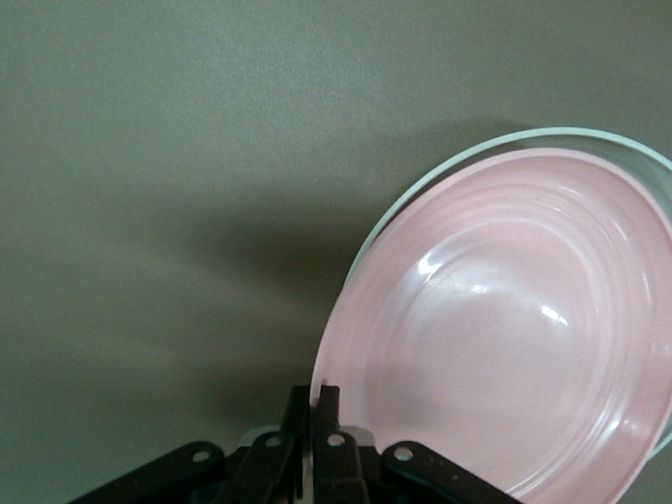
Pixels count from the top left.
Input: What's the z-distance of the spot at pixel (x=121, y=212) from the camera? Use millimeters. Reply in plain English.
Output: The z-distance from the camera to the spot at pixel (x=121, y=212) is 187 millimeters.
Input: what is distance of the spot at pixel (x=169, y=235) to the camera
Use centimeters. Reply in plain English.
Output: The spot at pixel (x=169, y=235) appears at a camera distance of 19.1 centimeters.
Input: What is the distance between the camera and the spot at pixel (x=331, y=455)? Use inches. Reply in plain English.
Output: Measured from the camera, the spot at pixel (x=331, y=455) is 4.4 inches away.
